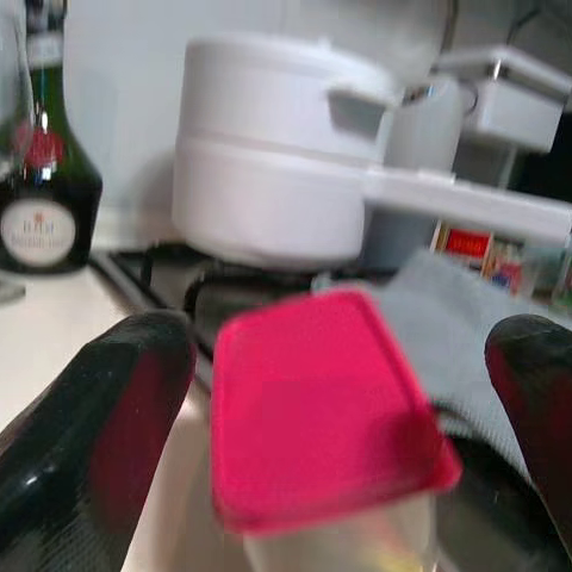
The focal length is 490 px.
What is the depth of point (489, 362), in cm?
10.0
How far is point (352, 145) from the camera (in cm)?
38.9
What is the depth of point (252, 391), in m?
0.15
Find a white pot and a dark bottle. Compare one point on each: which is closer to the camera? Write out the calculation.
White pot: pixel (293, 95), depth ≈ 36.0 cm
Dark bottle: pixel (39, 215), depth ≈ 39.8 cm
Compare the depths: 36.0 < 39.8
Answer: white pot
